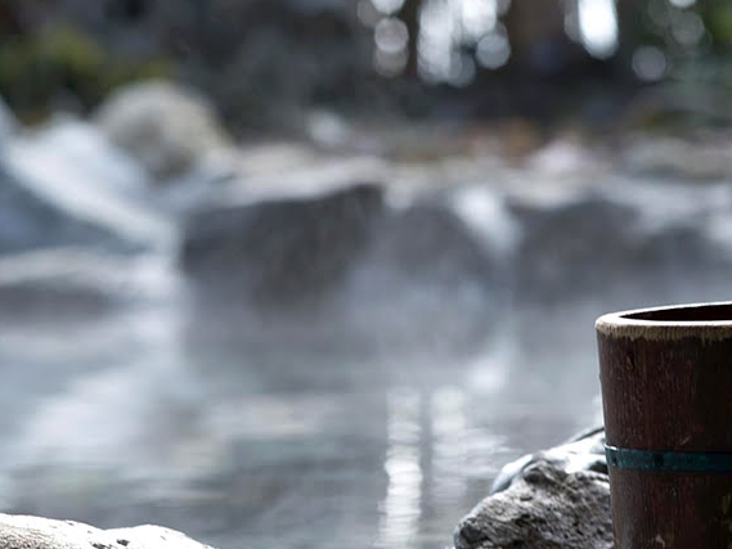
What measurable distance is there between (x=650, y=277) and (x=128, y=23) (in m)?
9.05

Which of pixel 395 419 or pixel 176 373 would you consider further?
pixel 176 373

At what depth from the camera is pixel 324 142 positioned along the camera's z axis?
631 inches

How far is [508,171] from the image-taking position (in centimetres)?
1336

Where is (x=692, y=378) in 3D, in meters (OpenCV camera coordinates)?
(0.36, 0.11, 2.04)

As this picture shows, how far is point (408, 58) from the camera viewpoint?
19332mm

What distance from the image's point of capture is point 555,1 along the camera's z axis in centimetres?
1904

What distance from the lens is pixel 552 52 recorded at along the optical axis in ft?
61.1

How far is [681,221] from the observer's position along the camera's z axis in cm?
1027

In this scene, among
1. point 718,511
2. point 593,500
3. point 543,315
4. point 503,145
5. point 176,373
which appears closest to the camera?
point 718,511

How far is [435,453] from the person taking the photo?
15.3 ft

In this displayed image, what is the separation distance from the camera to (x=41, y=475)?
183 inches

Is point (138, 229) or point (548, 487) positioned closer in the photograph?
point (548, 487)

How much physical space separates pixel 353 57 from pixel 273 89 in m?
1.04

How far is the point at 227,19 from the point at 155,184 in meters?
3.72

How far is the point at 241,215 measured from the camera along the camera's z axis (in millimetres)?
10896

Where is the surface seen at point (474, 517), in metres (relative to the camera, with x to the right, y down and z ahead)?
(0.16, 0.36, 2.75)

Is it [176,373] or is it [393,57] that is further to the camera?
[393,57]

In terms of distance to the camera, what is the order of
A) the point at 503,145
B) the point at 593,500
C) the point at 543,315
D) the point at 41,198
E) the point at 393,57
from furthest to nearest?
the point at 393,57 > the point at 503,145 > the point at 41,198 > the point at 543,315 > the point at 593,500

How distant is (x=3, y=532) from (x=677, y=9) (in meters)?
15.9

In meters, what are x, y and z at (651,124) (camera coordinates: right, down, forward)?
(2.42, -1.28, 15.74)

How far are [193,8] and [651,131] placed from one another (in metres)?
4.62

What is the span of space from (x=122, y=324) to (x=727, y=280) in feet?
10.7
